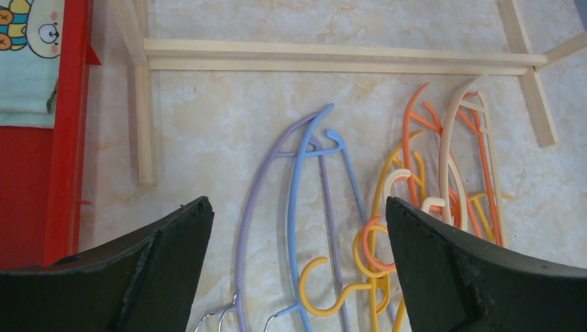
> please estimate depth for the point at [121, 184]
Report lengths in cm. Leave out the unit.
29.9
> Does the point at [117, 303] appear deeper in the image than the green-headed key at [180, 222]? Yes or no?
can't see any green-headed key
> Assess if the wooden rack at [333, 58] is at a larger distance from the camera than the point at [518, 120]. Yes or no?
no
